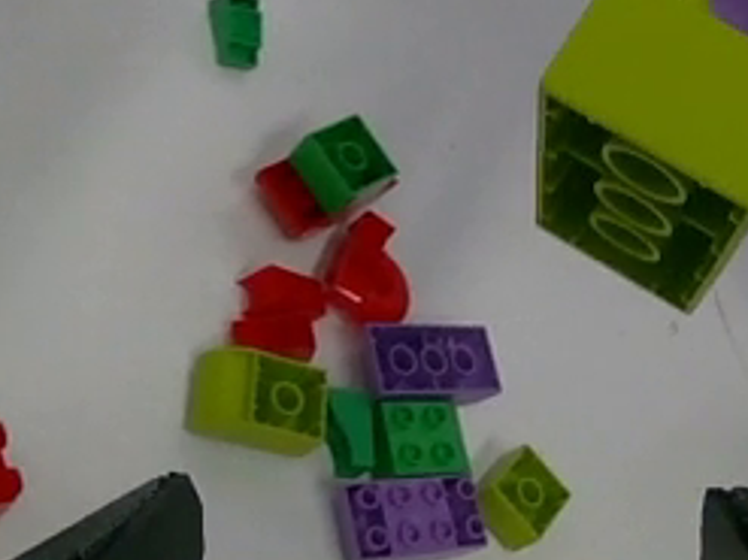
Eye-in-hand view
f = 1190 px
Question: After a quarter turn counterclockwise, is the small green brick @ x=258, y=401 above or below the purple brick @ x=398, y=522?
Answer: Below.

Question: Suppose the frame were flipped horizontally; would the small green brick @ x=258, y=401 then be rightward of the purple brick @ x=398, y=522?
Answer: Yes.

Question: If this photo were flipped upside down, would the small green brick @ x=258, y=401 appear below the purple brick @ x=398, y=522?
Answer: Yes.

